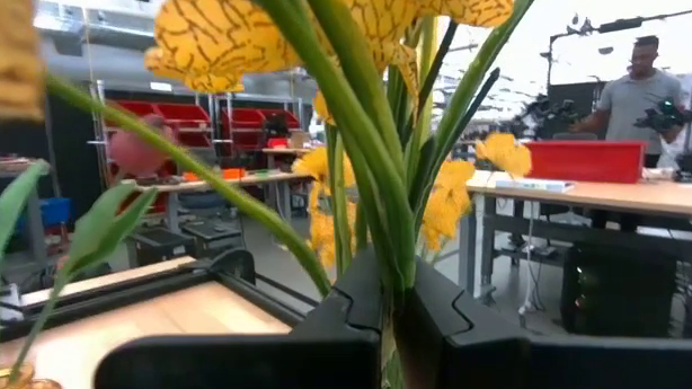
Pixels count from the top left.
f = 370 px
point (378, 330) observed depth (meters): 0.06
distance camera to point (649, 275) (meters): 1.75
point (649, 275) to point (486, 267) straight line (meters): 0.94
